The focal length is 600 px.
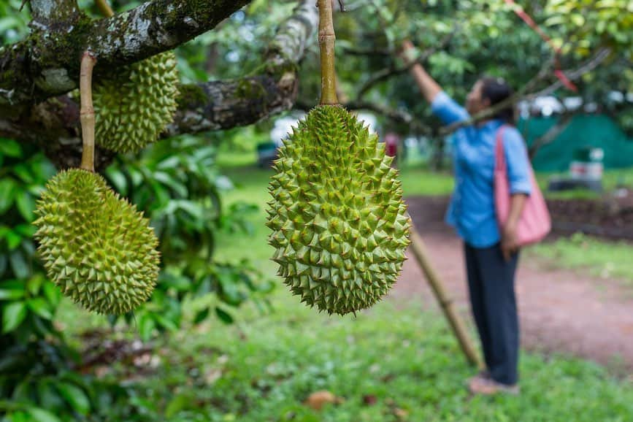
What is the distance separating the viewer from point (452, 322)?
4.04 metres

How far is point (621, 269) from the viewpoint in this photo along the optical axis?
21.1 feet

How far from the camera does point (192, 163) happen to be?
108 inches

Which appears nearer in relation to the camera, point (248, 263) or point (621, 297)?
point (248, 263)

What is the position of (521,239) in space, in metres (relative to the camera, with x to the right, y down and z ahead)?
(1.21, 0.17, 3.55)

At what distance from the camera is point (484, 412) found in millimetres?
3508

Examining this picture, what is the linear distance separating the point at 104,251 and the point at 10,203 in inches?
47.2

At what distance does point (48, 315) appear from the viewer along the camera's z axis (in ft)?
7.39

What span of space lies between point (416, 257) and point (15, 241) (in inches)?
97.8

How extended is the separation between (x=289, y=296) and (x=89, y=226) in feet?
15.9

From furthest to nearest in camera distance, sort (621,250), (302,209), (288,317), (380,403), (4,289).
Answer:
(621,250)
(288,317)
(380,403)
(4,289)
(302,209)

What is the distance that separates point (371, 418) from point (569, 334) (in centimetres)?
231

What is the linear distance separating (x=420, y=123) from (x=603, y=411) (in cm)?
201

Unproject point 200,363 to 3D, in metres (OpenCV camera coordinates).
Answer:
(-0.83, 1.09, 4.30)

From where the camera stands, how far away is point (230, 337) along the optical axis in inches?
189

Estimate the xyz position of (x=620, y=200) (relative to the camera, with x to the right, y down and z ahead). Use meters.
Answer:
(5.71, -0.20, 11.30)

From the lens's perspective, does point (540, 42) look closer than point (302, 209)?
No

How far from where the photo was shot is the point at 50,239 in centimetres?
114

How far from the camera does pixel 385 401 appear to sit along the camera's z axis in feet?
12.1

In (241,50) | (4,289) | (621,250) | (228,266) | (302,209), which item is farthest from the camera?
(621,250)

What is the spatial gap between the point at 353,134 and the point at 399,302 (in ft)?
16.3

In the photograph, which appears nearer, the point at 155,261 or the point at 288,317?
the point at 155,261

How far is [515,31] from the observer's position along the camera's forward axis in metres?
7.41
